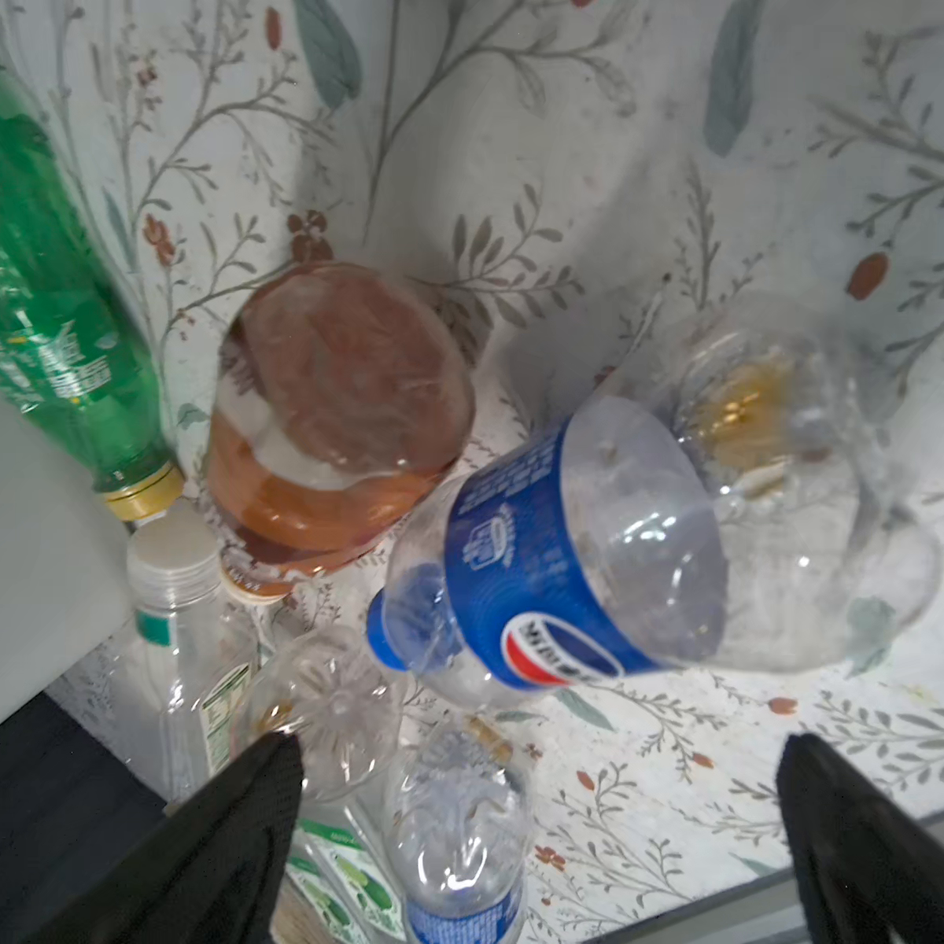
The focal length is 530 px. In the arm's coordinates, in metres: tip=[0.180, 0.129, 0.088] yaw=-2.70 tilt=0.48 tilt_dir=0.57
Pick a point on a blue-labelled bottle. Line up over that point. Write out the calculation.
Blue-labelled bottle: pixel (591, 573)
Where the gripper would land: (579, 675)
Gap right in the picture ~ 0.002 m
Gap up in the picture ~ 0.027 m
Picture right, in the arm's axes = (cos(yaw), sin(yaw)) = (cos(-2.70), sin(-2.70)) = (-0.904, -0.427)
Picture up, in the arm's axes = (-sin(yaw), cos(yaw)) = (0.427, -0.904)
Move = gap right * picture right + gap up * picture up = 0.002 * (-0.904, -0.427) + 0.027 * (0.427, -0.904) = (0.010, -0.025) m
New position = tip + move = (0.180, 0.129) + (0.010, -0.025) = (0.190, 0.104) m
Length of the move = sqrt(0.010**2 + (-0.025)**2) = 0.027 m
Lined up already (within 0.02 m)? 0.027 >= 0.02, so no
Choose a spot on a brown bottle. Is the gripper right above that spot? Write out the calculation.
Brown bottle: pixel (337, 410)
Where the gripper would land: (579, 675)
Gap right in the picture ~ -0.060 m
Gap up in the picture ~ 0.043 m
Picture right, in the arm's axes = (cos(yaw), sin(yaw)) = (cos(-2.70), sin(-2.70)) = (-0.904, -0.427)
Picture up, in the arm's axes = (-sin(yaw), cos(yaw)) = (0.427, -0.904)
Move = gap right * picture right + gap up * picture up = -0.060 * (-0.904, -0.427) + 0.043 * (0.427, -0.904) = (0.073, -0.013) m
New position = tip + move = (0.180, 0.129) + (0.073, -0.013) = (0.253, 0.116) m
Length of the move = sqrt(0.073**2 + (-0.013)**2) = 0.074 m
Lined up (within 0.02 m)? 0.074 >= 0.02, so no
